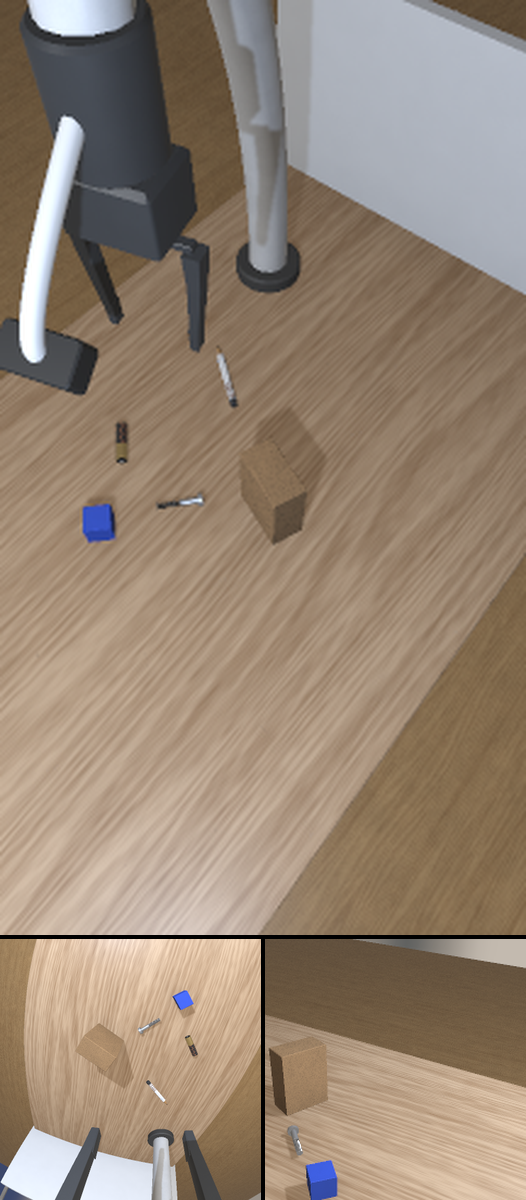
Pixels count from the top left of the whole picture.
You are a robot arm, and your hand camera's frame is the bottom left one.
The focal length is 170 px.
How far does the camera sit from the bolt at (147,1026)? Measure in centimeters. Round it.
36 cm
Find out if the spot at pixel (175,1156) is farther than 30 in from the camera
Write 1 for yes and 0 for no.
0
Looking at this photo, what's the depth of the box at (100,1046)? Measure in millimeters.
297 mm
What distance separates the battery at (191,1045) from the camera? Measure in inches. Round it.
14 in
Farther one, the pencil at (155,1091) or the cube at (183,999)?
the pencil
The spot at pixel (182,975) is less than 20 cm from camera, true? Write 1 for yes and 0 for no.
0
